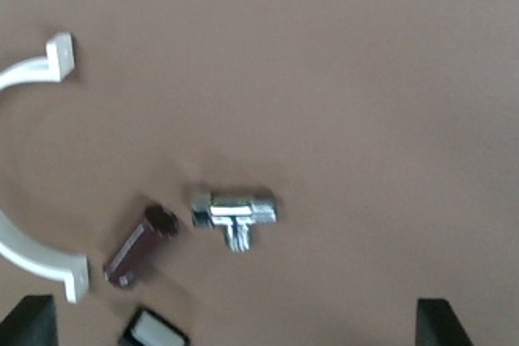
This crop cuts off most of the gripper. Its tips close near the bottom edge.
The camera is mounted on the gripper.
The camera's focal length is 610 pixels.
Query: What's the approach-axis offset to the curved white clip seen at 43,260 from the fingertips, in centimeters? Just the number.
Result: 28.7
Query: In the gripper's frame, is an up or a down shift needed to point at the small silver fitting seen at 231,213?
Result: down
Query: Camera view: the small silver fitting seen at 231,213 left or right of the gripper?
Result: left
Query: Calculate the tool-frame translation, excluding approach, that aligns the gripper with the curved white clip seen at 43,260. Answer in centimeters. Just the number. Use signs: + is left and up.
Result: +16.4, -8.3
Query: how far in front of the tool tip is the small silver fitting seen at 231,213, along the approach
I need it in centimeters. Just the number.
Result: 25.3
